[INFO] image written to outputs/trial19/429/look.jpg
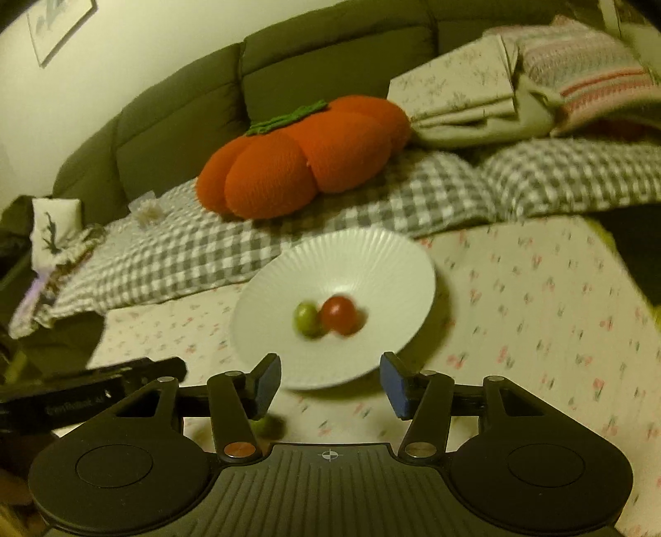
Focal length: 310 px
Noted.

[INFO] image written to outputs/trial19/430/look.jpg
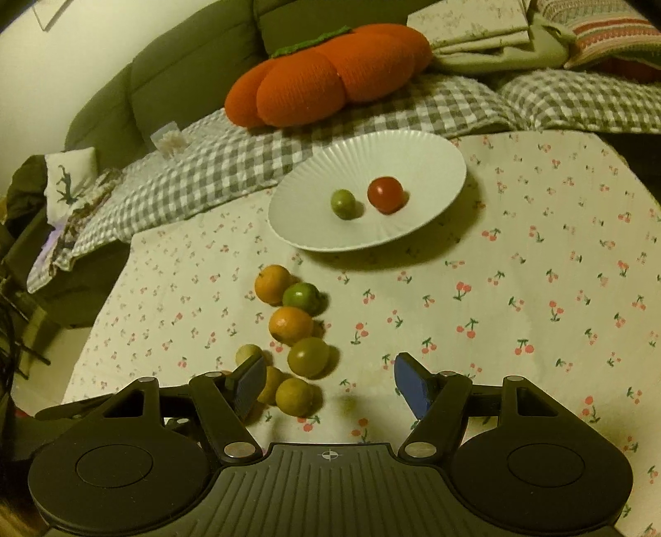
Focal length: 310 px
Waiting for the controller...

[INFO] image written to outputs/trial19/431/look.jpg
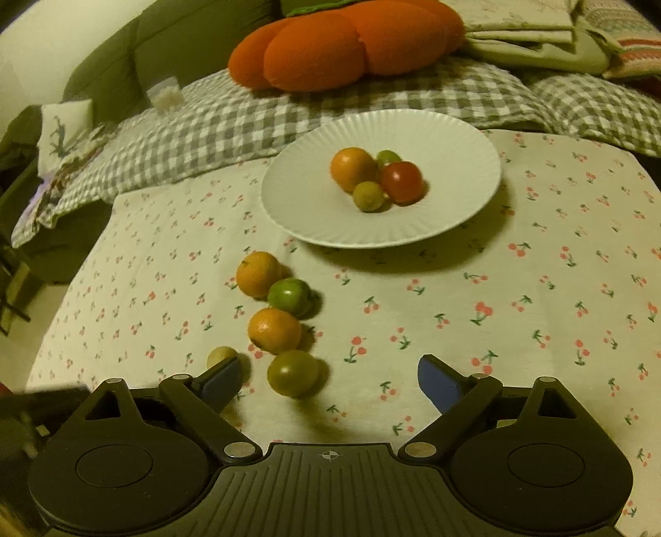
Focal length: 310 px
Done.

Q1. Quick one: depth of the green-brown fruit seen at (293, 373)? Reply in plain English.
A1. In camera coordinates, the green-brown fruit seen at (293, 373) has a depth of 17 centimetres.

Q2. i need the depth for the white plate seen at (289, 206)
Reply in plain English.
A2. The estimated depth of the white plate seen at (289, 206) from the camera is 25 centimetres.

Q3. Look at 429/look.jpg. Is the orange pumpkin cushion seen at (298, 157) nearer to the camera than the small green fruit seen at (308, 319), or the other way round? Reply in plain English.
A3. Depth-wise, of the small green fruit seen at (308, 319) and the orange pumpkin cushion seen at (298, 157), the nearer is the small green fruit.

